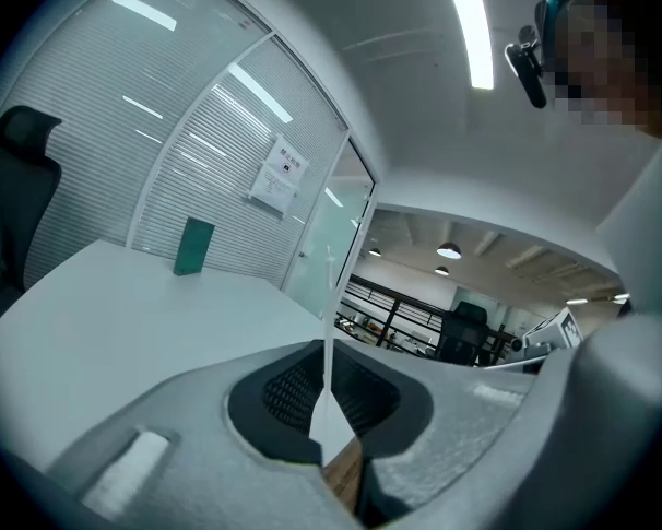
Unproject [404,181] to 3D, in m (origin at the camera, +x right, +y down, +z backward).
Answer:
(1.103, -1.233, -2.173)

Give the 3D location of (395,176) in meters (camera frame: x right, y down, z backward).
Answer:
(1.009, -1.364, -2.258)

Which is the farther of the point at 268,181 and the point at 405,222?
the point at 405,222

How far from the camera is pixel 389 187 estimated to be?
227.6 cm

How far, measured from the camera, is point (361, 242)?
2316 mm

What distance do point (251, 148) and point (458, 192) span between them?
7.837 feet

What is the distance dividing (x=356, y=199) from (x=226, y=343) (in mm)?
2145

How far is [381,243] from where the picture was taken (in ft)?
17.618

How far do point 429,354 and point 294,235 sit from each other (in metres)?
1.575

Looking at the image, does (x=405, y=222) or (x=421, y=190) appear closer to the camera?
(x=421, y=190)

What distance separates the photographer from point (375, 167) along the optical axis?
201.1cm

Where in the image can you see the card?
(329, 330)

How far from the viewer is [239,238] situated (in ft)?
3.268

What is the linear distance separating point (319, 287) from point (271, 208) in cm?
126.3

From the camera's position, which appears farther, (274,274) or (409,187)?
(409,187)

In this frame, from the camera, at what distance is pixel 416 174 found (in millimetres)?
2099

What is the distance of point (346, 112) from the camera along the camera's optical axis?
1.307 metres

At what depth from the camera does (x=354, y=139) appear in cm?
152.8
